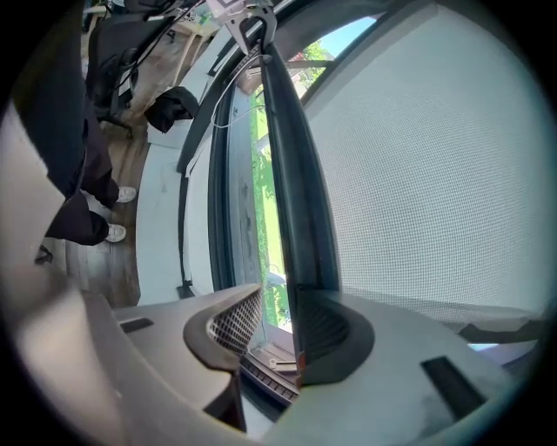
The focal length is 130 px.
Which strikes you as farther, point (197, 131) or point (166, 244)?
point (166, 244)

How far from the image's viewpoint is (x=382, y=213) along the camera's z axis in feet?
0.87

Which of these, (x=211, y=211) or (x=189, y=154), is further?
(x=189, y=154)

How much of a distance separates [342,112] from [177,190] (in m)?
1.11

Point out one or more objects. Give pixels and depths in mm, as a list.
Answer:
- bar [299, 174]: 129 mm

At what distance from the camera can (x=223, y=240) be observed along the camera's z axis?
0.24 meters

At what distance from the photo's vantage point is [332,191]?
1.311 feet

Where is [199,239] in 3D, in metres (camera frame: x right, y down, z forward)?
(-0.431, 0.105, 0.650)

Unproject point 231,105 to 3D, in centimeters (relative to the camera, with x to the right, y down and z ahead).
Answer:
(-14.1, -34.3, 30.9)

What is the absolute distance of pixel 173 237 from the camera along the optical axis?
78.2 cm

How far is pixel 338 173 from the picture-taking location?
371 mm

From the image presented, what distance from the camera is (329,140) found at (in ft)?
1.28

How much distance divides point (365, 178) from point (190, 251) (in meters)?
1.00

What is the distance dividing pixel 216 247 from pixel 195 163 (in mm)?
843

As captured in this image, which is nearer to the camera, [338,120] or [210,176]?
[210,176]

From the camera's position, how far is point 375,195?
27.9 cm

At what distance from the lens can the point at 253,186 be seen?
341 mm

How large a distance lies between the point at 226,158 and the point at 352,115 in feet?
1.25
